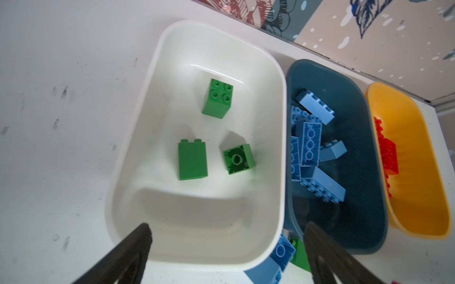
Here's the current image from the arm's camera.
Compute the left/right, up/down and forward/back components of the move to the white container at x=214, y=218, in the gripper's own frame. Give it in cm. 1.4 cm left, 9.0 cm down and 7.9 cm forward
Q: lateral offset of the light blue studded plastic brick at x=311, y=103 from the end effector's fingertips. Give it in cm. 15.1 cm right
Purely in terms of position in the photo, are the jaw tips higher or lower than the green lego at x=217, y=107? lower
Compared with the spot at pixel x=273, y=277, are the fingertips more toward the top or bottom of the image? top
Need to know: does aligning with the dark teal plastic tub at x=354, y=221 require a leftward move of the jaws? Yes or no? no
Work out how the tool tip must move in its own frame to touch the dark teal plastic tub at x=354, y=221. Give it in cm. 19.7 cm right, 12.6 cm down and 10.0 cm forward
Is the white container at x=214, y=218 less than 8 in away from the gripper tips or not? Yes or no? yes
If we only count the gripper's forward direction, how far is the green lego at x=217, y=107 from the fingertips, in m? 0.145 m
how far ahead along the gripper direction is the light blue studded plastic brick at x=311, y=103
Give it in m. 0.209 m
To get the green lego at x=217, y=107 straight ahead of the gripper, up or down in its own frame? up
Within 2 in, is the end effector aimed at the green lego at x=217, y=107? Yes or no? yes
